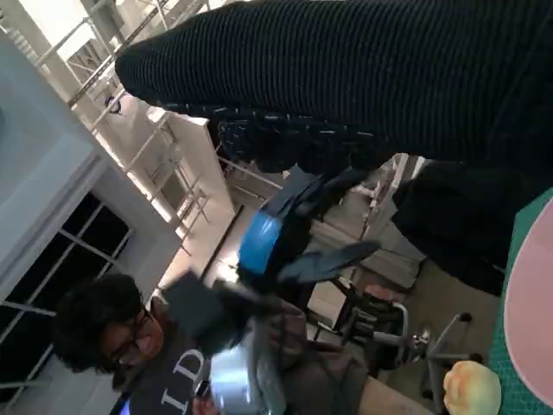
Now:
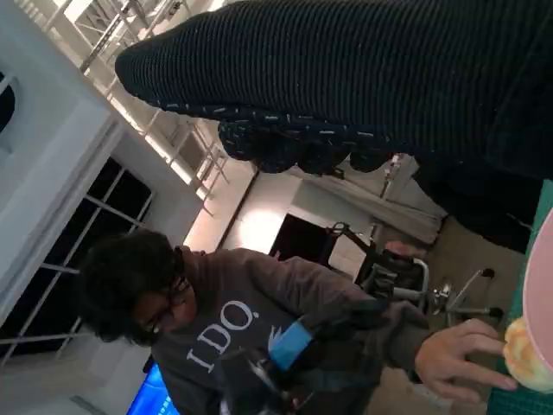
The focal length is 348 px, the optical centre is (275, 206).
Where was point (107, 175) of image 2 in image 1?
[84, 210]
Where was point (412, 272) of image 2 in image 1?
[392, 316]
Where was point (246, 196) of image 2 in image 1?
[226, 236]
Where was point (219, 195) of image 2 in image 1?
[198, 235]
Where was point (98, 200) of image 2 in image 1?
[73, 235]
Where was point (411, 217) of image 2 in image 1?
[390, 261]
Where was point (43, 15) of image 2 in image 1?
[35, 53]
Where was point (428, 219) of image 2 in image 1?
[406, 263]
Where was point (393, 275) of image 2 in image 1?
[373, 319]
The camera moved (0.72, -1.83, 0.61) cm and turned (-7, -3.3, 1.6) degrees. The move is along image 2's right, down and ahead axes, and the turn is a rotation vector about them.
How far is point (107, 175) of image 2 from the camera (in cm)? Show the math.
Same point in image 1: (84, 210)
Lens distortion: small
With the camera's turn undone = (84, 210) rotated by (7, 3.3, -1.6) degrees = (108, 173)
Parallax in y = 173 - 175 = -2 px, too small to triangulate
Depth by eye ≈ 290.5 cm
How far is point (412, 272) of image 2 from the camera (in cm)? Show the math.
Same point in image 1: (392, 316)
Lens distortion: small
With the camera's turn undone = (392, 316) rotated by (7, 3.3, -1.6) degrees = (413, 269)
Parallax in y = 269 - 272 = -3 px, too small to triangulate
Depth by eye ≈ 236.4 cm
